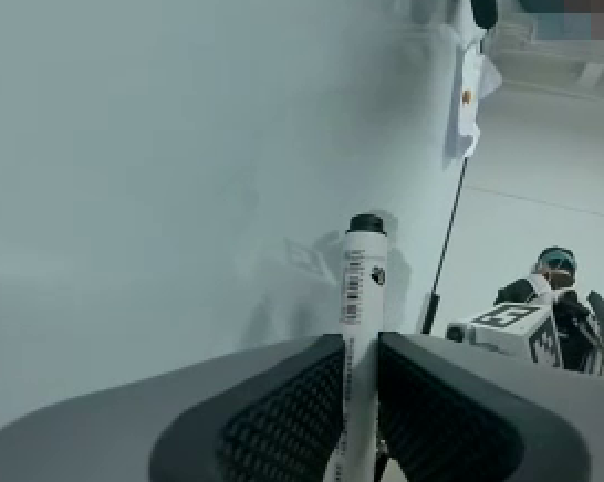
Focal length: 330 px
Of the point at (470, 231) and the point at (264, 200), the more remote from the camera is the point at (470, 231).
In this photo, of the point at (487, 385) and the point at (357, 257), the one closer to the camera is the point at (487, 385).
The camera is separated from the point at (498, 58) by 212.3 cm.
Of the point at (246, 27) and the point at (244, 233), the one in front from the camera's view is the point at (246, 27).
